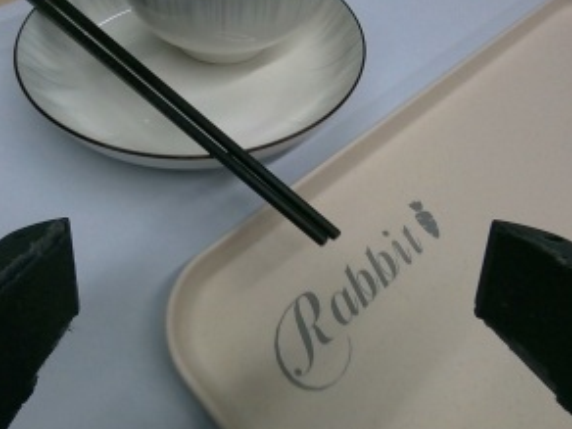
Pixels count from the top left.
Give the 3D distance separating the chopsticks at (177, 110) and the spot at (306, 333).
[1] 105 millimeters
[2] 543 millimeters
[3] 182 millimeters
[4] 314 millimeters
1
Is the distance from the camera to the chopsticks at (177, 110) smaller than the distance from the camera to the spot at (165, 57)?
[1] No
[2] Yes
2
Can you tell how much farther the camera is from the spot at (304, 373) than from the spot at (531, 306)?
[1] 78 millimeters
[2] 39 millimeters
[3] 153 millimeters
1
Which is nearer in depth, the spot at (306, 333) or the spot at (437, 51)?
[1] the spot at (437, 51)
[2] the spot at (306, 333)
2
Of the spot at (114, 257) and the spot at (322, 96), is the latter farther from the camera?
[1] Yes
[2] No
1
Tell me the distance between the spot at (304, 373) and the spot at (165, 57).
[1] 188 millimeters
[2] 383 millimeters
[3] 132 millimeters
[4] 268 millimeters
1
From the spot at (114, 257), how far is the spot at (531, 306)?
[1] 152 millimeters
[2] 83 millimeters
1
